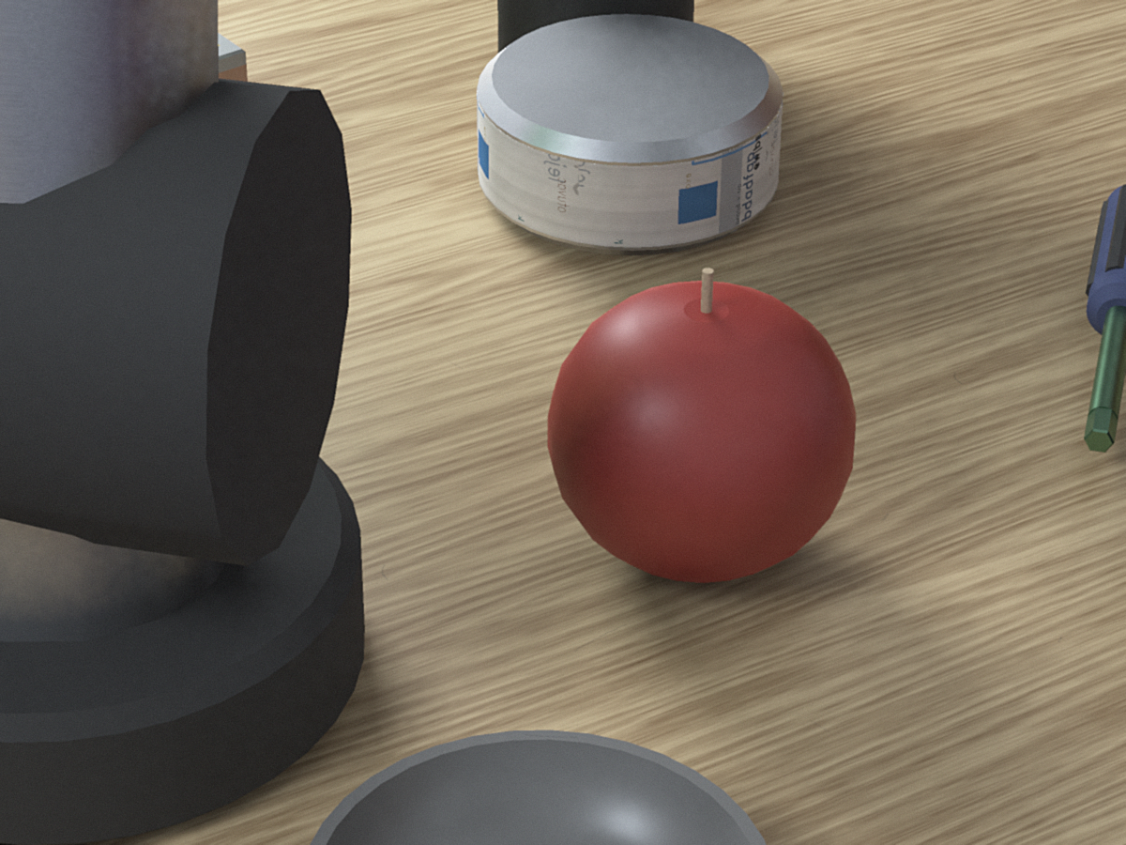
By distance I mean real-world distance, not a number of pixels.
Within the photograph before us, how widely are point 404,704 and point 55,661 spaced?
8.2cm

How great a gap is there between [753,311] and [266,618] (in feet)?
0.43

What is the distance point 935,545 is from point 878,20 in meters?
0.28

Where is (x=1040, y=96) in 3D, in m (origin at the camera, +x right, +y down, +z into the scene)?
(0.144, -0.098, 0.850)

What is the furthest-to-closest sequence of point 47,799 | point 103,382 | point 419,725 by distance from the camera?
point 419,725
point 47,799
point 103,382

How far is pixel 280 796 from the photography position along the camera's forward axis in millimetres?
589

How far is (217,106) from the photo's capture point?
539mm

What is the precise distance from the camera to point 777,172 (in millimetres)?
790

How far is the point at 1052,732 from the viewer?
60.7 cm

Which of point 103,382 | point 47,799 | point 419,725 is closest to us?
point 103,382

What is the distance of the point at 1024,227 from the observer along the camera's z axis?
785mm

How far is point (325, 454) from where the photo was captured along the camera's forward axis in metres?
0.69

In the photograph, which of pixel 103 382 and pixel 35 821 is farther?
pixel 35 821

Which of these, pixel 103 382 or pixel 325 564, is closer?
pixel 103 382

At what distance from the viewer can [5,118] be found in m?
0.52

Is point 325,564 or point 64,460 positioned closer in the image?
point 64,460

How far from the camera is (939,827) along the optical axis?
0.58 m

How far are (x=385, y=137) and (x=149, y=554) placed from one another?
27.9 centimetres

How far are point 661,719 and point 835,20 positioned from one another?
13.64 inches

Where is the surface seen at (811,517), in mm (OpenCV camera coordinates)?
(55, 21, 626)

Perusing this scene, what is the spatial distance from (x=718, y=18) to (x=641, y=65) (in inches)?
4.36

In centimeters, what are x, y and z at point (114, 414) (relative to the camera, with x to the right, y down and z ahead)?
(-8.3, -0.1, 52.3)

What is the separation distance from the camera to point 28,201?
0.52 meters
